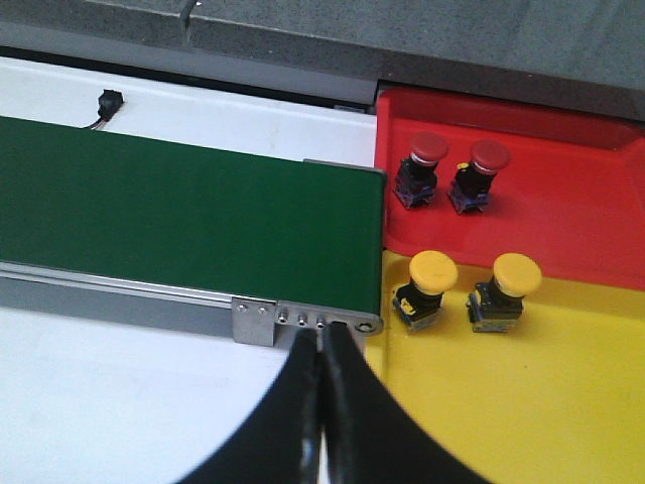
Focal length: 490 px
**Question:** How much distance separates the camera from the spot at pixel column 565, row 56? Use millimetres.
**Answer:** That's 568 millimetres.

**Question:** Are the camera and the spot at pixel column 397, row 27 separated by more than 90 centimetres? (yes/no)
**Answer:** No.

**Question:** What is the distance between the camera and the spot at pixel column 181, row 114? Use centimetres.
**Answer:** Looks like 58.5 centimetres.

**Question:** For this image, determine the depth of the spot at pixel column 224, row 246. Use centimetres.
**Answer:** Its depth is about 38.8 centimetres.

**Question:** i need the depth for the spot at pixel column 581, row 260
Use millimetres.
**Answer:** About 498 millimetres.

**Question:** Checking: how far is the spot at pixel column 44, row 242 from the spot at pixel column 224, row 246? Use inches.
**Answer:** It's about 5.2 inches.

